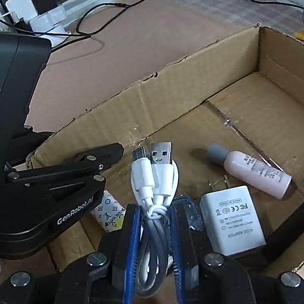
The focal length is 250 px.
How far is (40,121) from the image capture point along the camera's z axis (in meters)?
0.29

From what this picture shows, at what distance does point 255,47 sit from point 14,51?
9.27 inches

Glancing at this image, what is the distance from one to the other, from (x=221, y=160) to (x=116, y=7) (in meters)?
0.39

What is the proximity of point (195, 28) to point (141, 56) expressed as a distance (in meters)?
0.10

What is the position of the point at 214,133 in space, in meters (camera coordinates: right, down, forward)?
(0.057, -0.017, 0.226)

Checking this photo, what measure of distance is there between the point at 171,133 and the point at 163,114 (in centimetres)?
1.9

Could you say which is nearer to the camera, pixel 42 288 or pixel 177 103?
pixel 42 288

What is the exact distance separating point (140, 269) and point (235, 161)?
0.12 metres

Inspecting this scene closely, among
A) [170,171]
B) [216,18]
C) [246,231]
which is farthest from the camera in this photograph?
[216,18]

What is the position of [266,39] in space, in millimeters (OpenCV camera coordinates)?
(120, -118, 224)

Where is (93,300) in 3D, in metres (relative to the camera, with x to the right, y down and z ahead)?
(-0.017, 0.044, 0.064)

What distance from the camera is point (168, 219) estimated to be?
0.372 feet

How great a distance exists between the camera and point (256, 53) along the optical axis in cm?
24.1

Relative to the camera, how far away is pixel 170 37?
330 mm

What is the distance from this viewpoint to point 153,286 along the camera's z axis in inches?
4.12

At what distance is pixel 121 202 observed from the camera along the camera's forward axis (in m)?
0.20

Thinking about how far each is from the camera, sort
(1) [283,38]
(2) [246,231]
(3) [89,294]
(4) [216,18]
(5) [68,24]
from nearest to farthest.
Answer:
1. (3) [89,294]
2. (2) [246,231]
3. (1) [283,38]
4. (4) [216,18]
5. (5) [68,24]

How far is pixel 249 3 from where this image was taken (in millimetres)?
367

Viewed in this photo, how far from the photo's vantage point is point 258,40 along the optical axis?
230 mm

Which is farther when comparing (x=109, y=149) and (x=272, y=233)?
(x=109, y=149)

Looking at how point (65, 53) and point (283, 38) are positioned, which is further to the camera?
point (65, 53)

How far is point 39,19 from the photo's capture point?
34.8 centimetres

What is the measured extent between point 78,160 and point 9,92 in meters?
0.10
